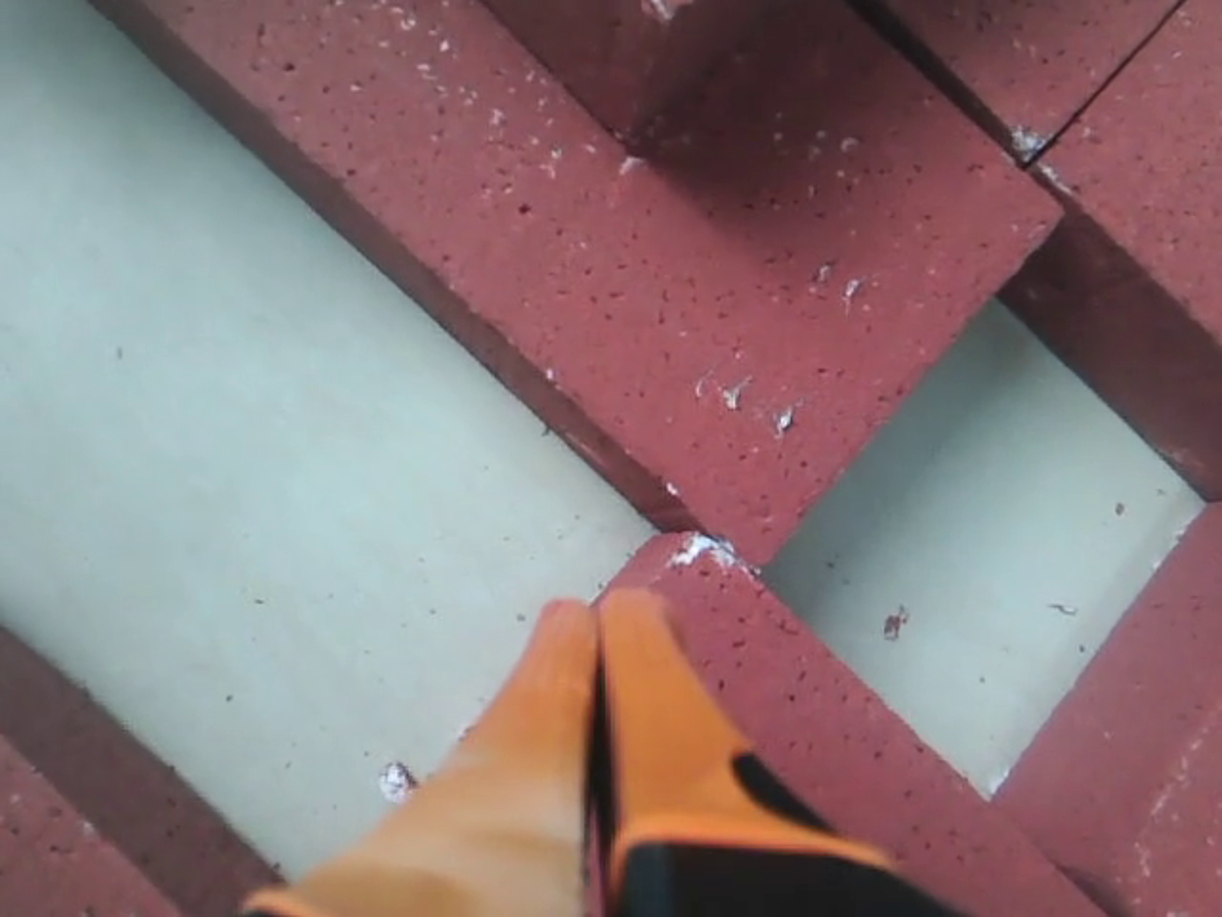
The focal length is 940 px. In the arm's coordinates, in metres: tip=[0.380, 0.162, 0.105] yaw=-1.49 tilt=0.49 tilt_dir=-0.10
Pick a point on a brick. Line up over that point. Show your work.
Brick: at (1127, 816)
Going straight down, the gripper lands at: (549, 601)
Error right in the image ≈ 0.126 m
Error up in the image ≈ -0.042 m
Image right, in the arm's axes = (cos(yaw), sin(yaw)) = (cos(-1.49), sin(-1.49)) = (0.081, -0.997)
Image up, in the arm's axes = (-sin(yaw), cos(yaw)) = (0.997, 0.081)
Move = error right × image right + error up × image up = 0.126 × (0.081, -0.997) + (-0.042) × (0.997, 0.081) = (-0.032, -0.129) m
New position = tip + move = (0.380, 0.162) + (-0.032, -0.129) = (0.348, 0.033) m
Length of the move = √((-0.032)² + (-0.129)²) = 0.133 m
Lined up before the move (within 0.02 m)? 0.133 ≥ 0.02, so no
